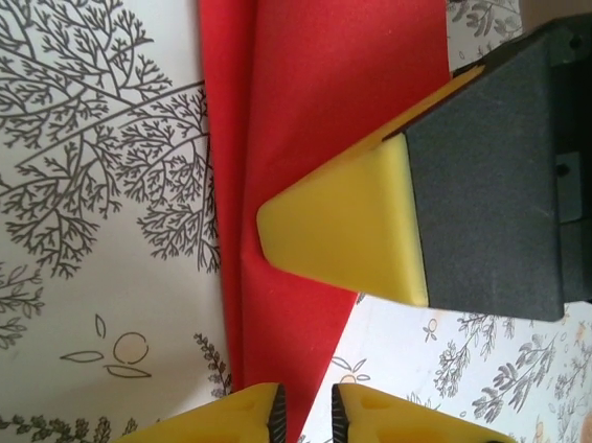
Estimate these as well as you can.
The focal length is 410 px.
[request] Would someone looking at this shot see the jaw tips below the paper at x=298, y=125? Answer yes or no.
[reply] Yes
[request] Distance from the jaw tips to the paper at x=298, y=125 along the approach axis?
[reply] 1.2 inches
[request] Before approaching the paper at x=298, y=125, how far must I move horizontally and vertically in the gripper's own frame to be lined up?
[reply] Left by 0.1 inches, up by 2.2 inches
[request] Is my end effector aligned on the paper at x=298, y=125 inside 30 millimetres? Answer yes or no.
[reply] No
